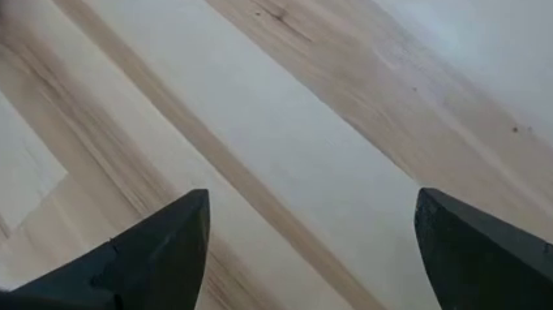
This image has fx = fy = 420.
<question>Find the distance between the point at x=434, y=149 and the camera. Answer in millimeters.</question>
<answer>143</answer>
<question>am i right that the point at x=93, y=107 is further from camera than the point at x=394, y=130
Reply YES or NO.</question>
<answer>YES</answer>
<question>Is the point at x=386, y=16 less than 310 mm away from where the picture was taken? Reply YES or NO.</question>
<answer>YES</answer>
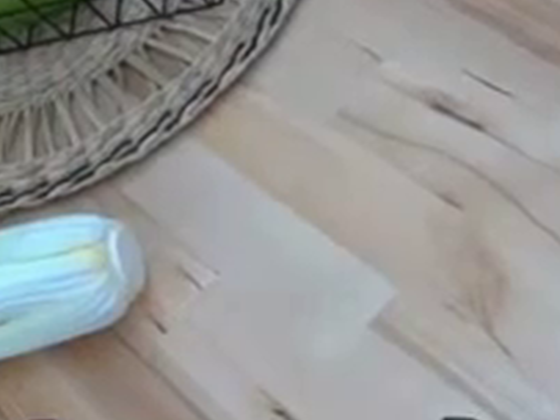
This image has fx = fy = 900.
<question>Find the distance between the point at x=20, y=269 and the camera. Answer in millimeters.</question>
<answer>398</answer>
<question>am i right that the point at x=542, y=327 is further from camera than the point at x=86, y=37
Reply YES or NO.</question>
<answer>NO</answer>
<question>Is the point at x=131, y=23 less than 200 mm away from where the picture was taken? Reply YES or NO.</question>
<answer>NO</answer>
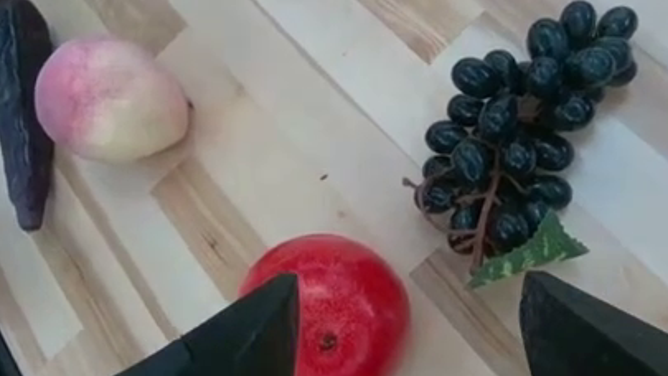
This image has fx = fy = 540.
<question>Find the distance between the point at x=112, y=347 and the camera. Answer in millimeters.</question>
<answer>335</answer>
<question>am i right that the point at x=419, y=332 is further from camera than the point at x=197, y=238
Reply YES or NO.</question>
<answer>NO</answer>
<question>Is the point at x=147, y=119 less than 100 mm away from where the picture was taken? Reply YES or NO.</question>
<answer>NO</answer>
